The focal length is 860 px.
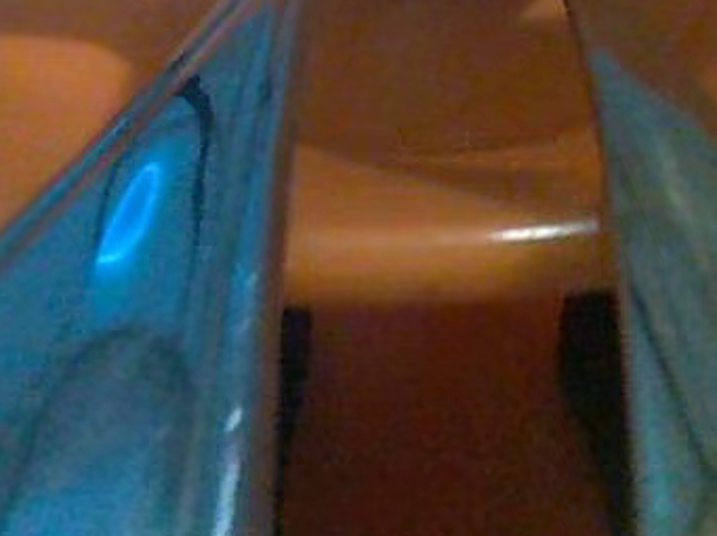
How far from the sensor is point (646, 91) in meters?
0.070

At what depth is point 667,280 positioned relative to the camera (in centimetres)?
5.7

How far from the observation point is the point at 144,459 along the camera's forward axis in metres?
0.050

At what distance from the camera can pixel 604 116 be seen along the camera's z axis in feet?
0.228

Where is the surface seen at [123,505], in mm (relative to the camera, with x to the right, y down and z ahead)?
(-13, 13, 49)

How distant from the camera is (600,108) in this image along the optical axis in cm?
7.0

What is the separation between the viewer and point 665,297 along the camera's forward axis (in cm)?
5.7

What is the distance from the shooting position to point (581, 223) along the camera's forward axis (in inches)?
2.89

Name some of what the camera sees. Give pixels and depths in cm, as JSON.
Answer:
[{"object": "metal fork", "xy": [205, 251], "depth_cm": 5.8}]

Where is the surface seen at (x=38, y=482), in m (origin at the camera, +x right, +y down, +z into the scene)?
(-0.018, 0.012, 0.049)

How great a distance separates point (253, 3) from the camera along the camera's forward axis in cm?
7.9
